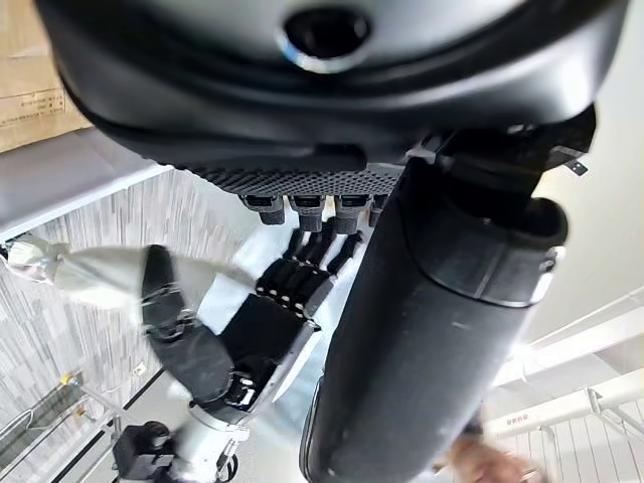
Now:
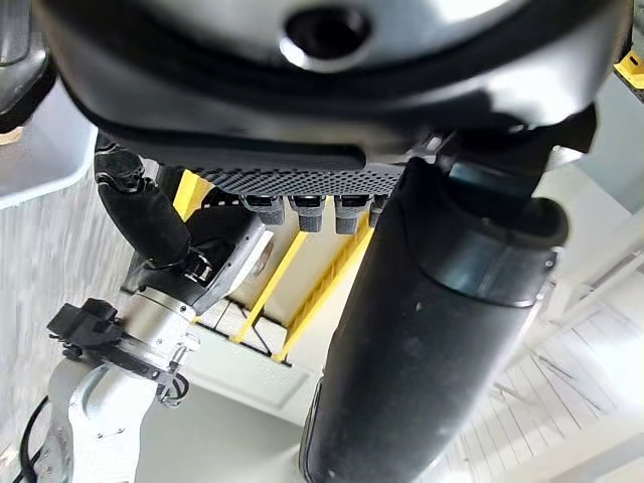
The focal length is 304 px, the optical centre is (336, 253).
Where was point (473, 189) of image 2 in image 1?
on the gripper
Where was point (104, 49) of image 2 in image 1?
on the gripper
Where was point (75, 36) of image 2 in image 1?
on the gripper
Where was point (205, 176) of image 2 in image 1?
on the gripper
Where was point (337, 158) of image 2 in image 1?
on the gripper
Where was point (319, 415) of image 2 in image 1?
on the gripper
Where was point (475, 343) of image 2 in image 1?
on the gripper
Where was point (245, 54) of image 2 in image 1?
on the gripper
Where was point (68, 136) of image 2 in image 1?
hidden
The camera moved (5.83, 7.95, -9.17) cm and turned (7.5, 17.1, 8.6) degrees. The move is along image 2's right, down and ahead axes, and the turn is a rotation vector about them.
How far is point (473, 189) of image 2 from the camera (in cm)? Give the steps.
In image 1: it moves with the camera, so can't triangulate
Depth ~ 6.5 cm
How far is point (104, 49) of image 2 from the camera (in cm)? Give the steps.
In image 1: it moves with the camera, so can't triangulate
Depth ~ 4.9 cm
